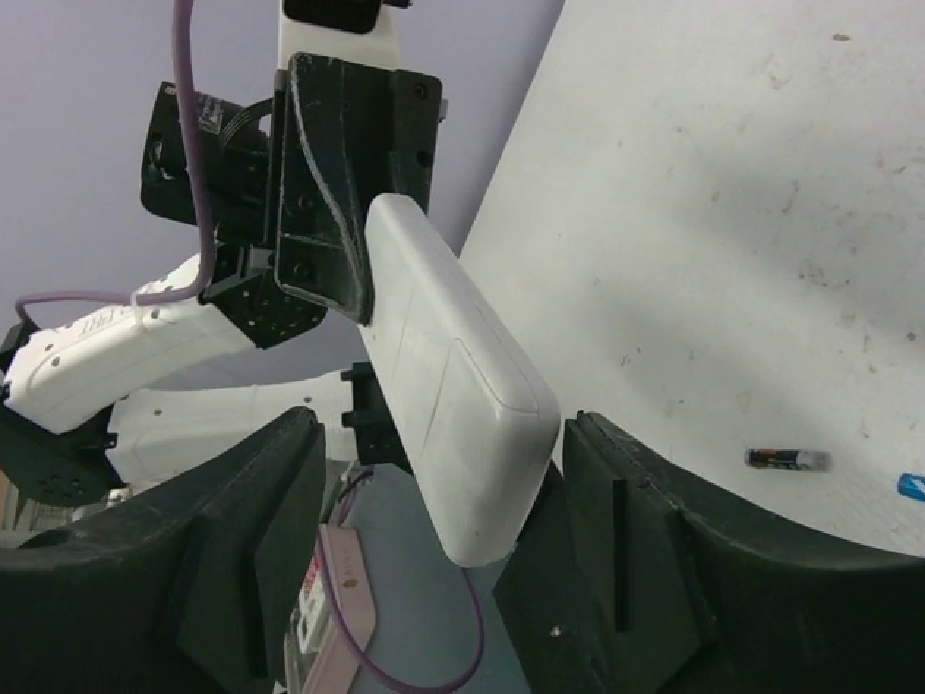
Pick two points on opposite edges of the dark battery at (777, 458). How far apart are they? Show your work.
True size ≈ 4.1 cm
Edges: (745, 456), (828, 462)
Apparent size = √((828 − 745)² + (462 − 456)²) = 83 px
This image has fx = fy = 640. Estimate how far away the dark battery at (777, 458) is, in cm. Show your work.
Distance from the camera = focal length × true size ÷ apparent size = 640 × 4.1 ÷ 83 = 31.6 cm
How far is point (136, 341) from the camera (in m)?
0.423
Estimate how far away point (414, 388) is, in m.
0.187
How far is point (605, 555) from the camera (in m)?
0.112
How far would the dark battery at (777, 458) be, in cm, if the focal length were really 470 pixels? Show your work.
Distance from the camera = focal length × true size ÷ apparent size = 470 × 4.1 ÷ 83 = 23.2 cm
